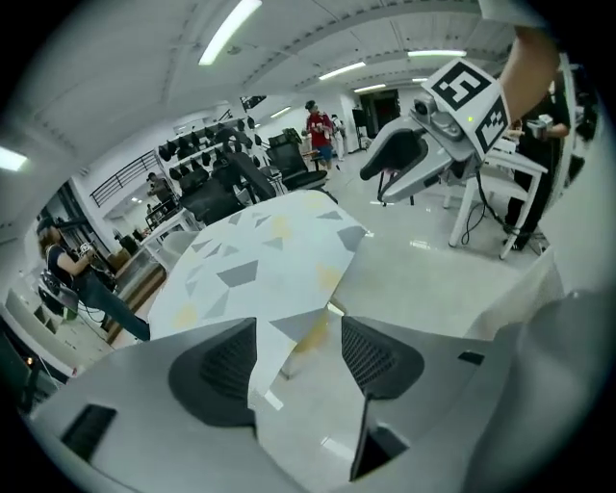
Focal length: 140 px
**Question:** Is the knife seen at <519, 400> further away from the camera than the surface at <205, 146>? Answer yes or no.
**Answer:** I'd need a view that shows the knife, and this one doesn't.

**Question:** Where in the image can you see the tablecloth?
**Answer:** <259, 260>

